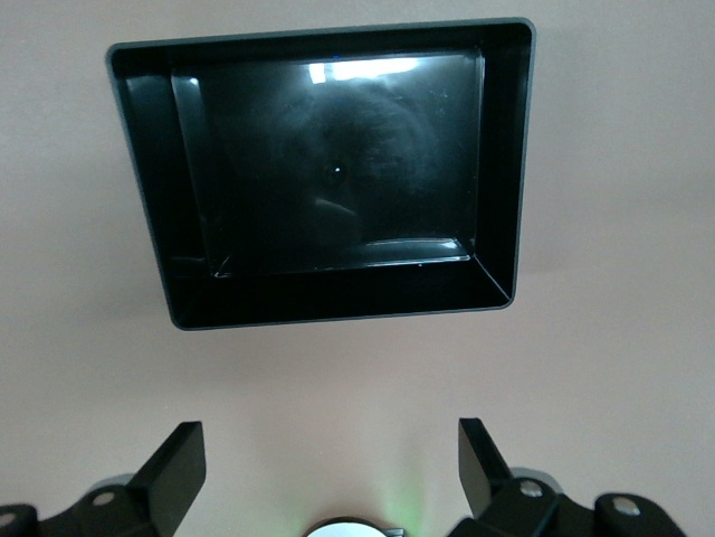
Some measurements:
Q1. Can you tell how far point (x=639, y=261) is from the camera, in mm?
A1. Roughly 501 millimetres from the viewpoint.

Q2. Can you tell how far point (x=498, y=482) is from the camera, in mm?
A2. About 112 millimetres from the camera.

Q3. Please verify whether the lens is less than 300 millimetres from the box at (x=335, y=169).
A3. no

Q4. am i right that point (x=599, y=427) is further from camera than point (x=247, y=266)
A4. yes

